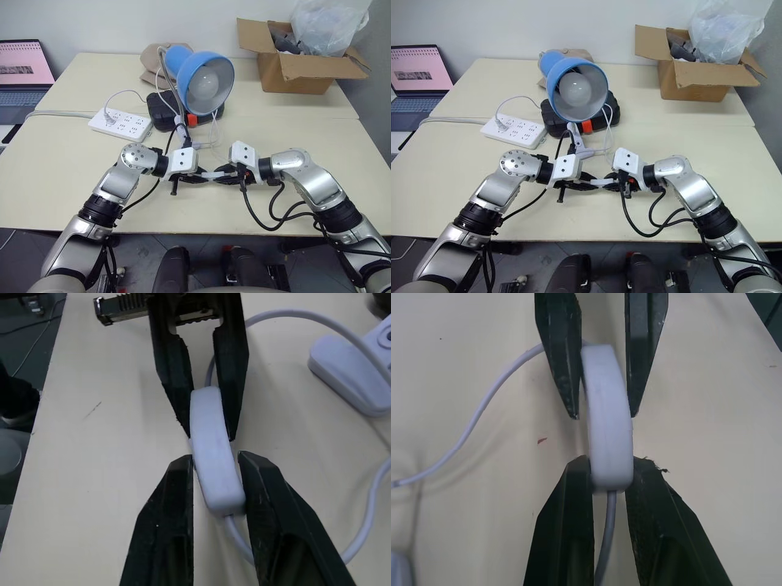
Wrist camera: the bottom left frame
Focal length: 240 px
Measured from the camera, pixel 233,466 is 8.7 centimetres away.
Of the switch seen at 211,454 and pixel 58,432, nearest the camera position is the switch seen at 211,454.
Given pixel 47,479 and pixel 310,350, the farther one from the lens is pixel 310,350.
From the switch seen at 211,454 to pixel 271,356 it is 16.2 centimetres.
